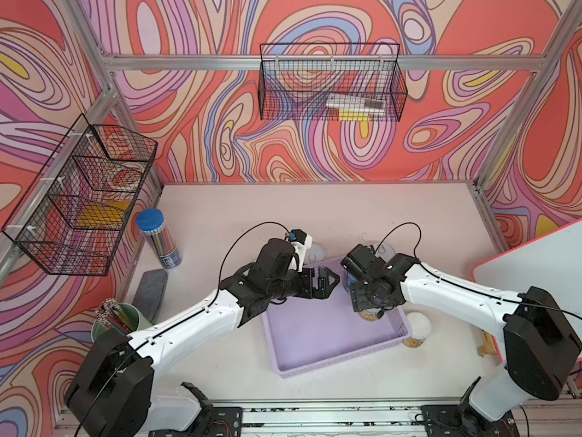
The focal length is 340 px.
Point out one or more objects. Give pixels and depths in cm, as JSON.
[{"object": "blue lid pencil tube", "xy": [171, 257], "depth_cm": 97.1}]
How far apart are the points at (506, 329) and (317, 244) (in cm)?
60.3
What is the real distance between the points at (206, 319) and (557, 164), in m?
0.941
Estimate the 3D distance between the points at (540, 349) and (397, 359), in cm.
45.3
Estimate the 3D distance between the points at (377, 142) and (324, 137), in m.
0.178
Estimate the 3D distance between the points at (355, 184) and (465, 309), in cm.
78.8
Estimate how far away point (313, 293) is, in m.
0.715
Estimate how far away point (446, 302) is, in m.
0.538
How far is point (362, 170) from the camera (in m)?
1.235
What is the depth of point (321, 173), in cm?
124.6
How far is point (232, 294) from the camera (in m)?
0.588
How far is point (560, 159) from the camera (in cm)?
87.9
